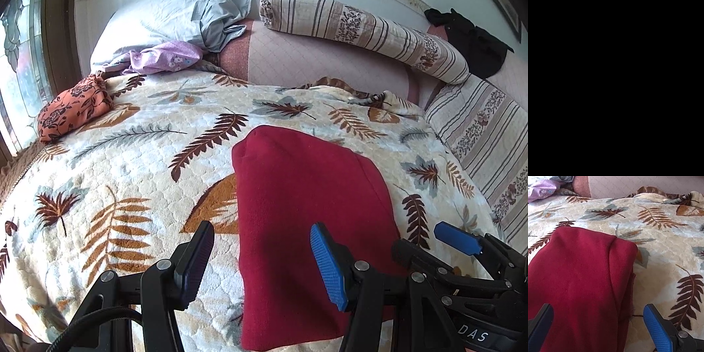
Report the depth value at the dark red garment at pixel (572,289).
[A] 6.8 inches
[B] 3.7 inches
A
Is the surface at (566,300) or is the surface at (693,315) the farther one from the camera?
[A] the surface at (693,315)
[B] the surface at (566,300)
A
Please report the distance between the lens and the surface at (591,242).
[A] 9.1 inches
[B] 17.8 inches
A
